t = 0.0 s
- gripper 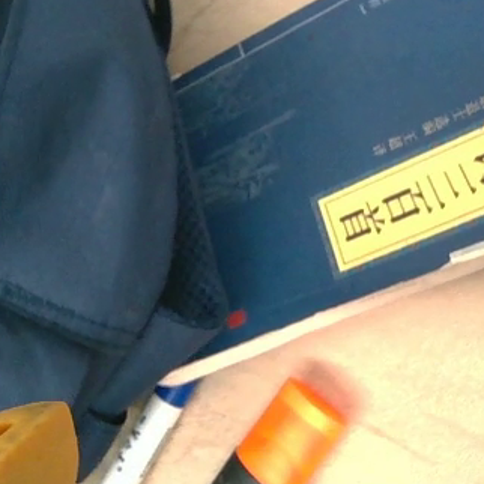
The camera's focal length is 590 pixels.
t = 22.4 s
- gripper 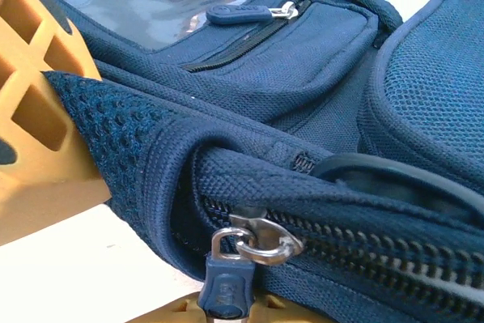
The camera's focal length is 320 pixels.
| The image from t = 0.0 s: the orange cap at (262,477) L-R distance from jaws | left: 1.0 centimeters |
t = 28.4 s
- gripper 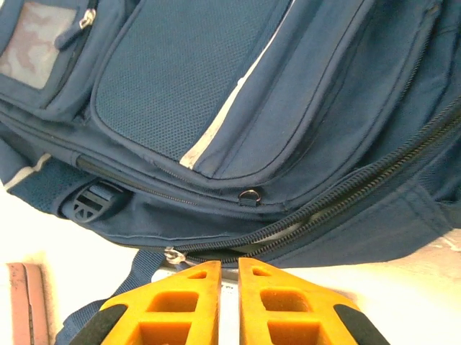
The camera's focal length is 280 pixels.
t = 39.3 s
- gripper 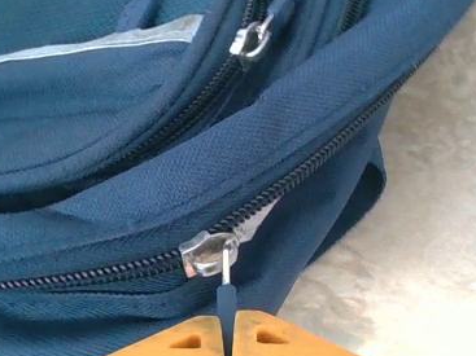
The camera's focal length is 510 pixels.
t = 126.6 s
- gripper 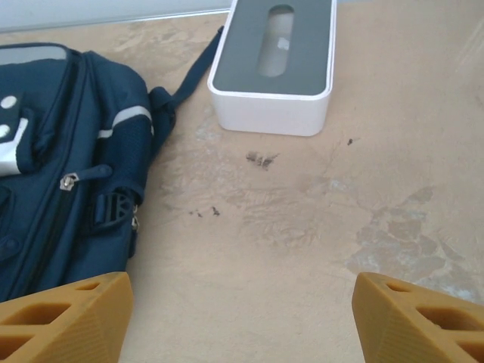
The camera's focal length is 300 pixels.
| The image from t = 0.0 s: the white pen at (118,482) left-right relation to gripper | left |
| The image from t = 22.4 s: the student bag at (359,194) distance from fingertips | 5.8 centimeters |
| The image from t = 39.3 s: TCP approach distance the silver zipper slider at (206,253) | 1.8 centimeters |
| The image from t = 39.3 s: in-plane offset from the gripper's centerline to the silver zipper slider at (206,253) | left: 0.6 centimeters, up: 0.5 centimeters |
